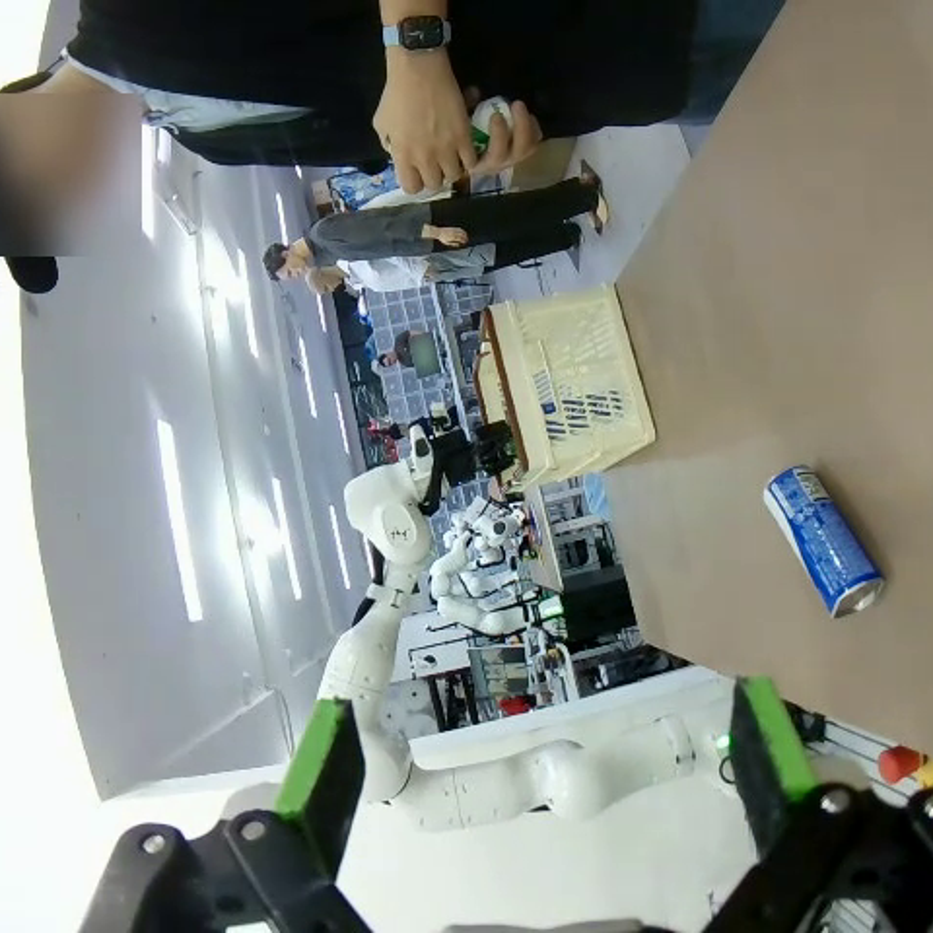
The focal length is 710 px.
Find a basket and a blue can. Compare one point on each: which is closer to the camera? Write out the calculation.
Basket: pixel (562, 380), depth ≈ 101.3 cm
Blue can: pixel (848, 582), depth ≈ 51.1 cm
Compare the depths: 51.1 < 101.3
Closer: blue can
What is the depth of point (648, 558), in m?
1.34
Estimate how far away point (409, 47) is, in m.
0.57
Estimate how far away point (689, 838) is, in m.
1.79
